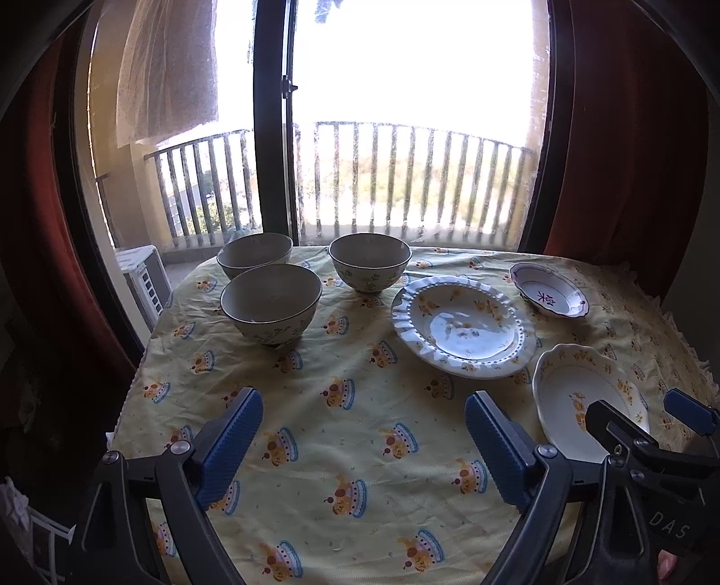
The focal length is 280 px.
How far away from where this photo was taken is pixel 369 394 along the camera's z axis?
0.287 metres

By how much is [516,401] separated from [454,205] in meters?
0.607

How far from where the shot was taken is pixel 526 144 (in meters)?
0.571

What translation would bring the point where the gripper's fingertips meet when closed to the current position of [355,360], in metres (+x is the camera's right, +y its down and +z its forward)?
(-0.008, 0.018, 0.184)

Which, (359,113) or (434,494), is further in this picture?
(359,113)

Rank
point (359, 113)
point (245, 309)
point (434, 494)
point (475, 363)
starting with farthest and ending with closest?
point (359, 113) > point (245, 309) > point (475, 363) > point (434, 494)

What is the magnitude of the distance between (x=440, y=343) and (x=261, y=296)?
23.5 centimetres

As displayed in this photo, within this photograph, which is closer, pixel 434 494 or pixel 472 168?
pixel 434 494

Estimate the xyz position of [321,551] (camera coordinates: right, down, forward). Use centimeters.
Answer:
(-3.6, 20.2, 17.0)

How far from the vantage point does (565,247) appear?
614 mm

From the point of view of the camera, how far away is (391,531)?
0.610 feet

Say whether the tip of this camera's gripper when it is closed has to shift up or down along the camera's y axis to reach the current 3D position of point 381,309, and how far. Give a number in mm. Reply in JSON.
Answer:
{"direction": "up", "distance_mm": 41}

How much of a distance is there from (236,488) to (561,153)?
0.968 meters

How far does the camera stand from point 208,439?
69 millimetres

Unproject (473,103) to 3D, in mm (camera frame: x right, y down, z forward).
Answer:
(279, -533, 508)

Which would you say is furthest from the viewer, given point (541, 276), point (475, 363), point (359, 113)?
point (359, 113)

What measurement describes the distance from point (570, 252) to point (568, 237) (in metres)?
0.048

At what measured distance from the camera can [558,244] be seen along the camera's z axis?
24.44 inches

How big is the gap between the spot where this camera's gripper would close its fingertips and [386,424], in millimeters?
155

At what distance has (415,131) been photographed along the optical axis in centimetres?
57.4

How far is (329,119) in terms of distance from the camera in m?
0.544

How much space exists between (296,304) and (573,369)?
38.6 cm

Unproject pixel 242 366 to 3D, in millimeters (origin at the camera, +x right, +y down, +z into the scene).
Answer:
(-142, 61, 302)

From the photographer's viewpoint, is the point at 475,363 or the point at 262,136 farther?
the point at 262,136

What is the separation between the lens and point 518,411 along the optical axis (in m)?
0.270

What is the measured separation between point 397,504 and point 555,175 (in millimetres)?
857

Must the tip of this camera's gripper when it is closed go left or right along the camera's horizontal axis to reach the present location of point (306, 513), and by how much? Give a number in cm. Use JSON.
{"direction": "left", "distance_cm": 4.9}
